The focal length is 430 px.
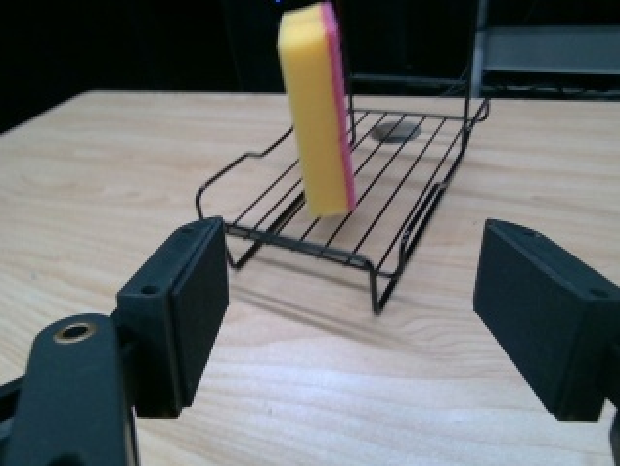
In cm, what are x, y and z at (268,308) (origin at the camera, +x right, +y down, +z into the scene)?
(-2.6, 4.7, 26.7)

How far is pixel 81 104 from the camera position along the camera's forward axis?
2.148 feet

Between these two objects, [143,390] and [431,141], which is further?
[431,141]

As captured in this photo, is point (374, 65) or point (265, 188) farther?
point (374, 65)

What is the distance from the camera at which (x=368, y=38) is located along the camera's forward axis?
1.511 metres

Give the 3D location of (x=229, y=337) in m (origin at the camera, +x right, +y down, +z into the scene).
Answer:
(-0.048, 0.062, 0.254)

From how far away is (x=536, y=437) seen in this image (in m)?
0.183

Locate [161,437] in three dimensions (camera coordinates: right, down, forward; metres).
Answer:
(-0.074, 0.102, 0.212)

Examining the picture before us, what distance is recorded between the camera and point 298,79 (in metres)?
0.218

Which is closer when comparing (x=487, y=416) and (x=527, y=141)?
(x=487, y=416)

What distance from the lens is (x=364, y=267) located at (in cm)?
23.0

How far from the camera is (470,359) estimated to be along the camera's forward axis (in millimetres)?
217

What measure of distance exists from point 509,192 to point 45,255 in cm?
37.5

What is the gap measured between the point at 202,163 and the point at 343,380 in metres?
0.292

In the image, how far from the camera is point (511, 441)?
0.183 metres

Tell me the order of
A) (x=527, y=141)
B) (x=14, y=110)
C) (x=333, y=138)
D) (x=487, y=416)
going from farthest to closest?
1. (x=14, y=110)
2. (x=527, y=141)
3. (x=333, y=138)
4. (x=487, y=416)

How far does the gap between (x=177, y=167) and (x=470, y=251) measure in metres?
0.302

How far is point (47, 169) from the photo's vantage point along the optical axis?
489mm

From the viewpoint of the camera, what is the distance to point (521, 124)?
0.395 m

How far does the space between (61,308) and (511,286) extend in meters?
0.307

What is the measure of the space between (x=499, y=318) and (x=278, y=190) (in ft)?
0.974

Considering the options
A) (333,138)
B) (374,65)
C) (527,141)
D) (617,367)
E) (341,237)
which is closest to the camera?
(617,367)

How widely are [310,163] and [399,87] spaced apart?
1.459 meters
